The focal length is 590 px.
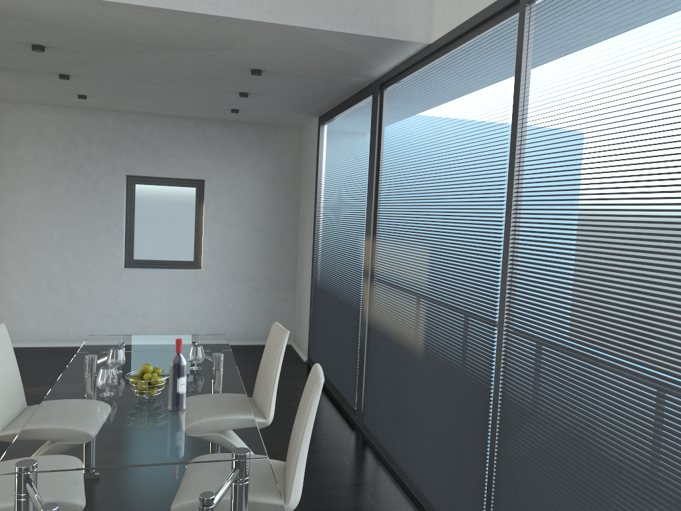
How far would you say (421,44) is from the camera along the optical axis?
353cm

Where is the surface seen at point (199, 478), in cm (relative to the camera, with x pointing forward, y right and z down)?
(202, -48, 76)

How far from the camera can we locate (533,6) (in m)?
2.49

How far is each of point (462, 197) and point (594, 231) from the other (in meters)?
1.05

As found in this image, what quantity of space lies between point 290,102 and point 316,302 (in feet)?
6.74

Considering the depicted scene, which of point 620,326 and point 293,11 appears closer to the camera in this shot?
point 620,326

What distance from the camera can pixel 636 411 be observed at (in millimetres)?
1852

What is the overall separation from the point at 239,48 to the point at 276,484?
2.83 meters

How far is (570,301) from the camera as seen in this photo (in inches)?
86.4

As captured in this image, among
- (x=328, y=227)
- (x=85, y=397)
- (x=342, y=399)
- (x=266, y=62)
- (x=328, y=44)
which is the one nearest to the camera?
(x=85, y=397)

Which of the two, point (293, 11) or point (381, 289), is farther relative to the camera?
point (381, 289)

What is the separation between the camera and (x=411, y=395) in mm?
3628

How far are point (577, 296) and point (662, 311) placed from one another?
39cm

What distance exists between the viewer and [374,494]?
139 inches

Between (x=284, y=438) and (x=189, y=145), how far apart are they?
3961mm

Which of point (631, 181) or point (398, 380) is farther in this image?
point (398, 380)

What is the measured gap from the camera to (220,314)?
7.19 meters

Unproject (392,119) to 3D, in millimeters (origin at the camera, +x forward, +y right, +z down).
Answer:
(4214, 368, -972)

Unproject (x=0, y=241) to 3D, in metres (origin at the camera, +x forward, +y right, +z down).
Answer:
(6.51, -3.75, -0.16)

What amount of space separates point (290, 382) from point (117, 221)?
9.32 feet

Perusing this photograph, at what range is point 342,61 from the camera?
402 centimetres

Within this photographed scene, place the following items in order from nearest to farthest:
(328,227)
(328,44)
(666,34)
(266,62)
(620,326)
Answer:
(666,34) → (620,326) → (328,44) → (266,62) → (328,227)

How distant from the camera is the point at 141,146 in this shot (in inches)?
268
